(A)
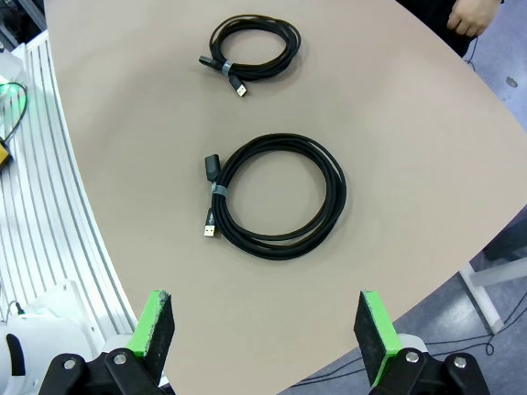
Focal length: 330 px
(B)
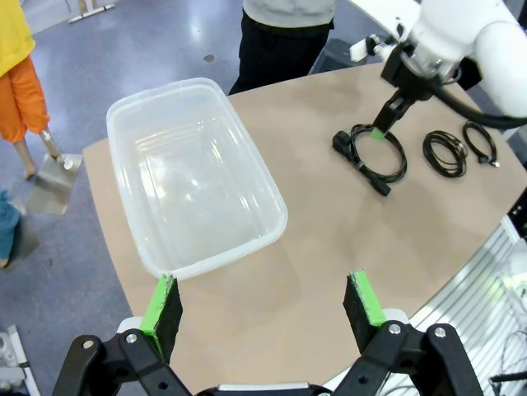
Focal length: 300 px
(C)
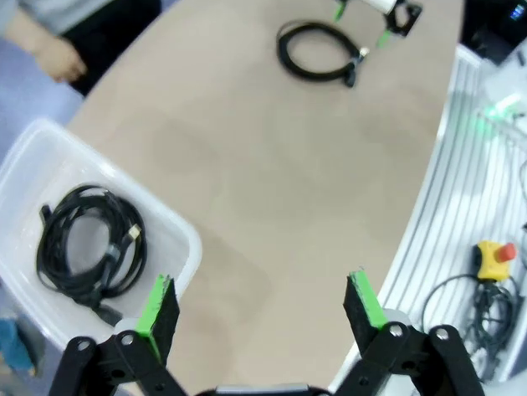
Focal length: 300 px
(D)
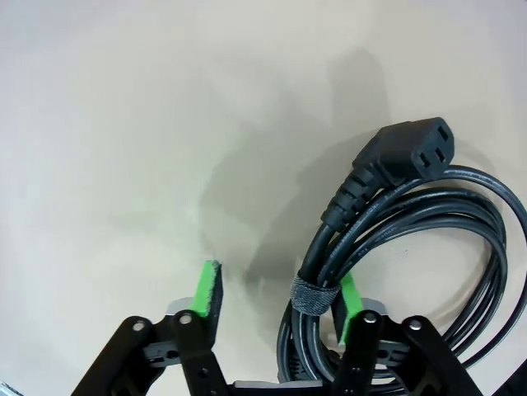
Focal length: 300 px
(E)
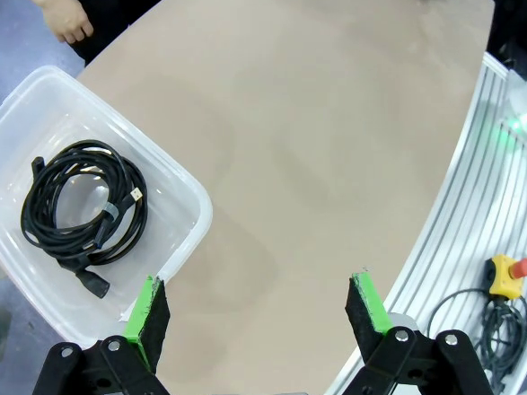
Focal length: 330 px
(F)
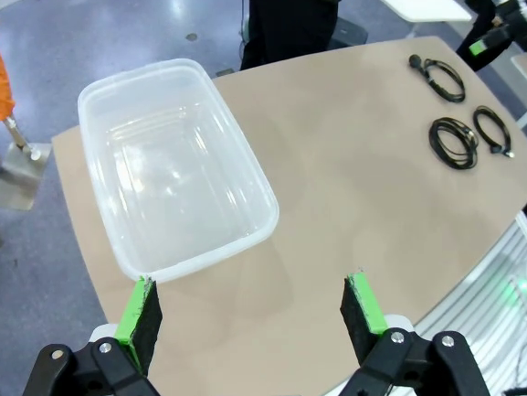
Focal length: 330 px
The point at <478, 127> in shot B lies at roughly 77 cm from the camera.
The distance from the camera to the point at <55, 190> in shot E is 38 cm.
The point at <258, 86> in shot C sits 49 cm from the camera.
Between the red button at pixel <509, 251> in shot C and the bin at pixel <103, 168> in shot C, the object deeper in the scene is the red button.
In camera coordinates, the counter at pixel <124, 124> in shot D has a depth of 13 cm.
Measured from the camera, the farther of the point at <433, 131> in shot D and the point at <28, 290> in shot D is the point at <28, 290> in shot D.
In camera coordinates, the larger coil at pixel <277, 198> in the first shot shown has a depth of 39 cm.
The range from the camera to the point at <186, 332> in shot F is 43 cm.
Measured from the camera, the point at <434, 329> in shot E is 53 cm away.
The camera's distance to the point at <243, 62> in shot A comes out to 46 cm.
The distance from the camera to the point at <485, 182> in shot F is 67 cm.
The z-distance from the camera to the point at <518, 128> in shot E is 67 cm.
